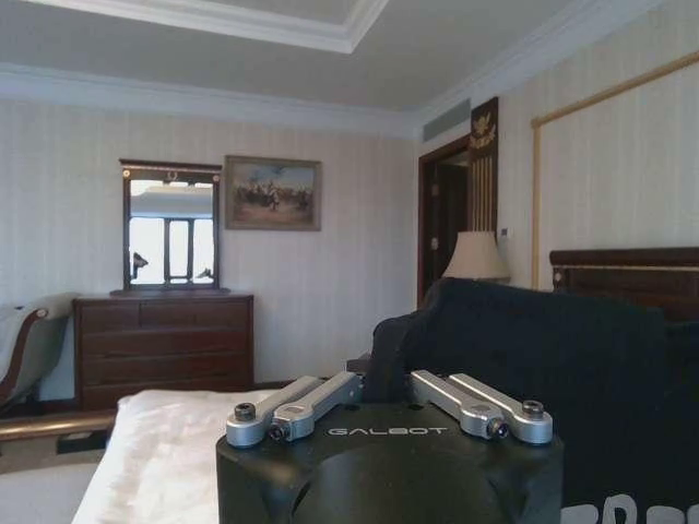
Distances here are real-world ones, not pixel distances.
Please compute the straight-line distance between the spot at pixel (x=323, y=166) and the spot at pixel (x=90, y=121). Reply in plain English.
It comes to 1.81 m.

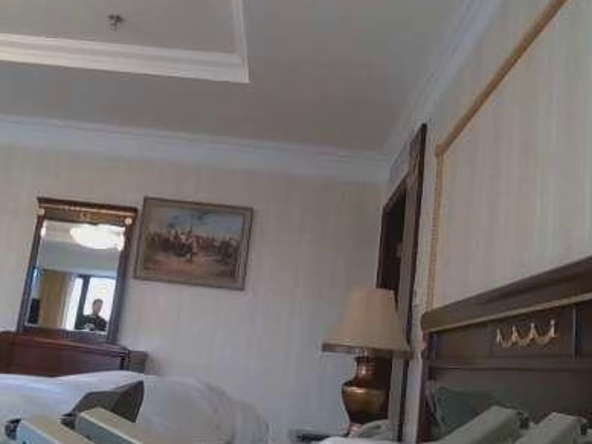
Please compute the straight-line distance between the spot at pixel (x=14, y=29) and the spot at pixel (x=208, y=246). Reply in plain English.
It comes to 1.84 m.

